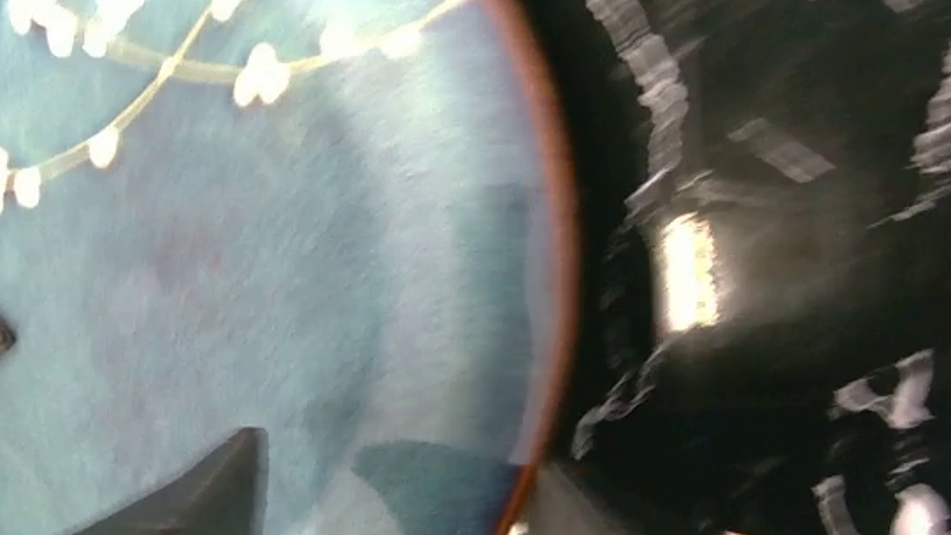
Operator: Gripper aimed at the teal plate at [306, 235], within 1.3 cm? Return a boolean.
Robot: False
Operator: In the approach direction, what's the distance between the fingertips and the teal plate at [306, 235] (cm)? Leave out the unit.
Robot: 4
